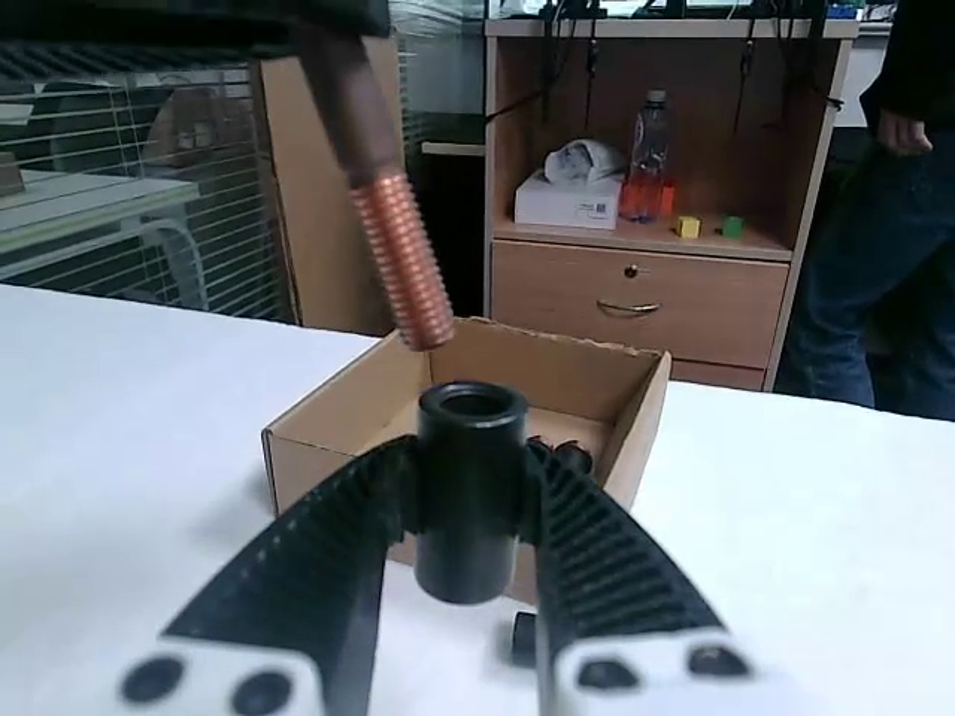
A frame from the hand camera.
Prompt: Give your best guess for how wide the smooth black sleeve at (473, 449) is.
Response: Roughly 2cm

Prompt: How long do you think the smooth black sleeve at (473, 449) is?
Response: Roughly 4cm

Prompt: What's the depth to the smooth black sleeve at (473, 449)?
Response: Roughly 12cm

